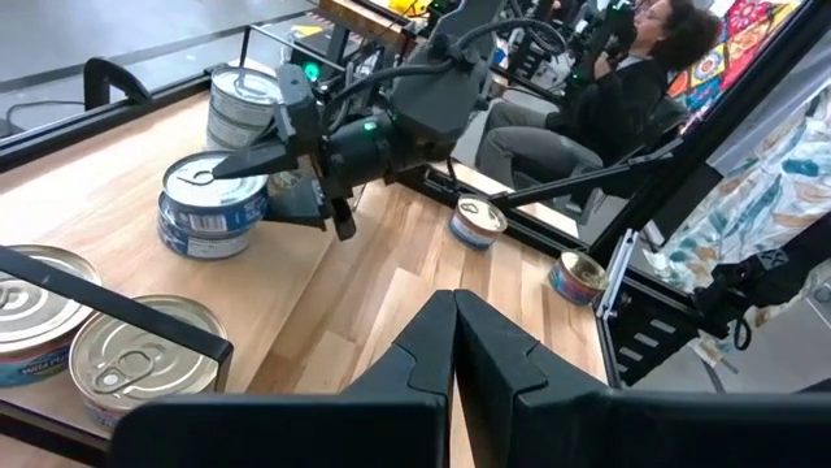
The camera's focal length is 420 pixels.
The silver-blue tin seen at (214,207) lies roughly 302 millimeters from the fingertips.
